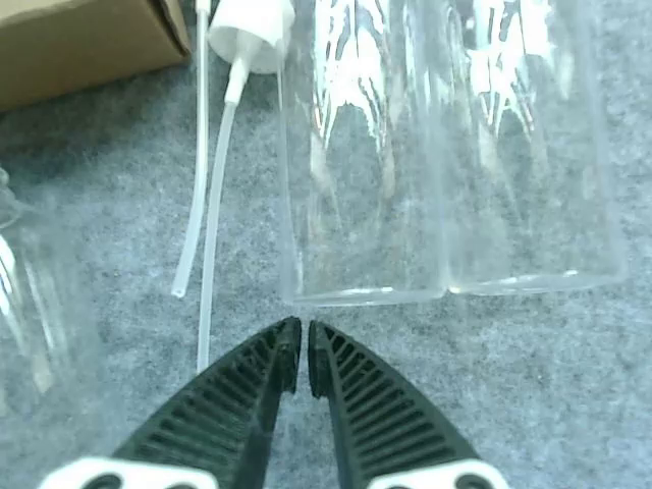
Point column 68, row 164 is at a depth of 15 cm.
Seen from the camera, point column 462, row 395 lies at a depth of 13 cm.
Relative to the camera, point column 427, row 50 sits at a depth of 15 cm.
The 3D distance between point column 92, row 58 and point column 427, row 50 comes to 10 cm.
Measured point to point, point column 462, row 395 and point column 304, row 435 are 5 cm apart.
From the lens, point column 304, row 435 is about 13 cm away.
